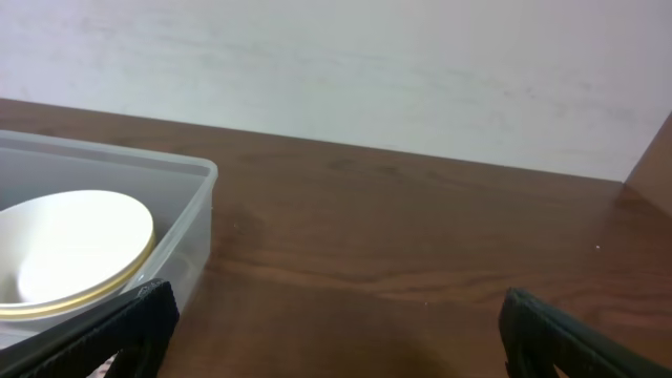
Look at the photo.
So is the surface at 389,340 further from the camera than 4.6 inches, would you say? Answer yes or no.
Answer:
yes
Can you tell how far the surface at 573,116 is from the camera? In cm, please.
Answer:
roughly 56.4 centimeters
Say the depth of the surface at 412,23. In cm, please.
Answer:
roughly 50.6 centimeters
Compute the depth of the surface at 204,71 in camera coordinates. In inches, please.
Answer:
roughly 21.9 inches
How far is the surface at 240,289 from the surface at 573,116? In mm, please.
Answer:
roughly 588 millimeters
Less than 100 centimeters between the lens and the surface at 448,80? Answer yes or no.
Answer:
yes
